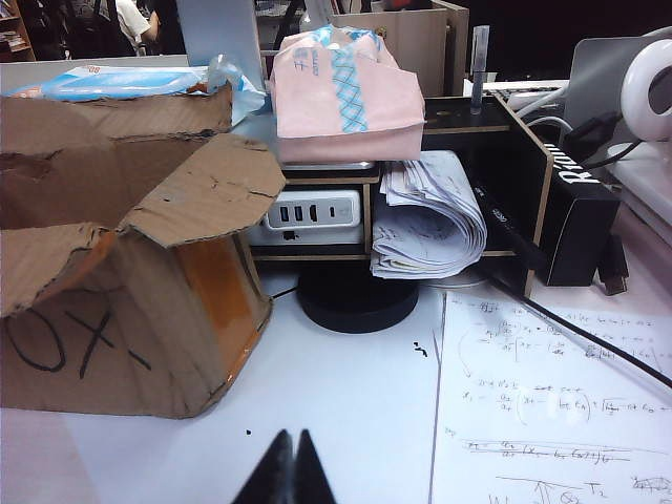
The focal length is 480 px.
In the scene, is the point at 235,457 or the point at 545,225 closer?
the point at 235,457

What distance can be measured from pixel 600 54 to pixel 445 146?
0.738 feet

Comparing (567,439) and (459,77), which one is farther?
(459,77)

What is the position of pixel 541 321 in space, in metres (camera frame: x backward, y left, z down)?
(-0.367, -0.152, 0.055)

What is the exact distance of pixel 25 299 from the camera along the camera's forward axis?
18.0 cm

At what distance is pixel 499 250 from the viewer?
1.214 ft

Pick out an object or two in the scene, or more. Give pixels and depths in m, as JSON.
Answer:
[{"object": "black shelf", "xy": [525, 179], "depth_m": 0.371}]

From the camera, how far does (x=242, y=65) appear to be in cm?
46.6

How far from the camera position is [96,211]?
0.34 metres

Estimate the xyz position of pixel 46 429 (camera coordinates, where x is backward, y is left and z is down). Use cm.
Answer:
(-29.4, 18.1, 11.0)

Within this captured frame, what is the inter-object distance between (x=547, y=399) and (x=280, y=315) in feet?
0.67

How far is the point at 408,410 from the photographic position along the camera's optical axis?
0.976ft

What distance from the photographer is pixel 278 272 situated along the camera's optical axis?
0.44 m

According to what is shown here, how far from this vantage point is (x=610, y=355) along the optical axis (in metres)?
0.33

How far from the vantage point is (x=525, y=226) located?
370 mm

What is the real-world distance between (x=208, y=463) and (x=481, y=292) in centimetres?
24.9

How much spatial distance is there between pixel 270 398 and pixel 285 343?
54 millimetres

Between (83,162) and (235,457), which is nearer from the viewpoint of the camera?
(235,457)
